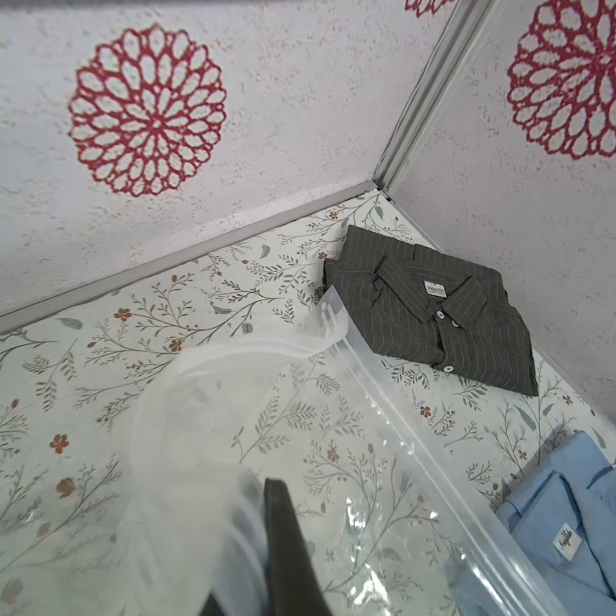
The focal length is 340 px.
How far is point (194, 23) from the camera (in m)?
0.300
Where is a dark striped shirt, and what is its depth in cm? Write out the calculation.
Location: (461, 332)
Endpoints: (324, 277), (529, 336)
Span in pixels = sqrt((529 - 324)^2 + (336 - 277)^2) = 213 px
Physical span ≈ 30.7 cm
Distance = focal length * physical span / span in pixels = 340 * 30.7 / 213 = 49.0 cm
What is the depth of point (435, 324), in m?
0.473
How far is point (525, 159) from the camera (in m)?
0.509
